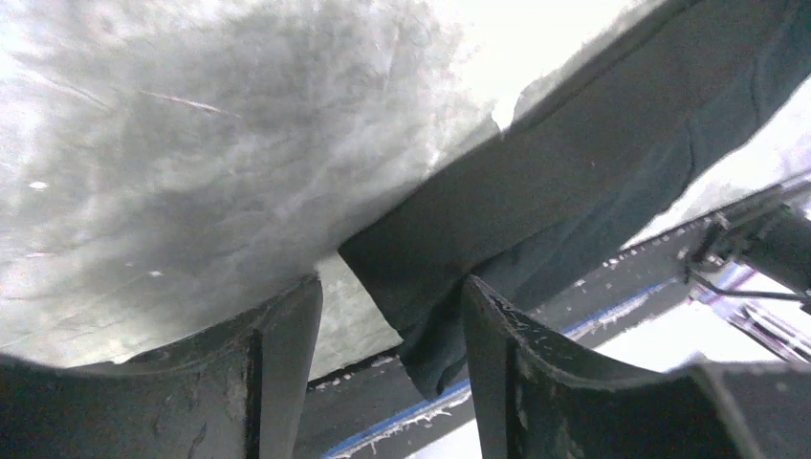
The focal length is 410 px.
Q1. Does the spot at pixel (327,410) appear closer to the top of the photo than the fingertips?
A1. No.

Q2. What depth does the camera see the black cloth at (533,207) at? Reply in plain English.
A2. The black cloth appears at a camera distance of 156 millimetres.

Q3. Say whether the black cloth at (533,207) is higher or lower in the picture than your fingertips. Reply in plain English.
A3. In the picture, the black cloth at (533,207) appears higher than the fingertips.

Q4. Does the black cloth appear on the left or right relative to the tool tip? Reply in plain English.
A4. The black cloth is positioned to the gripper's right.

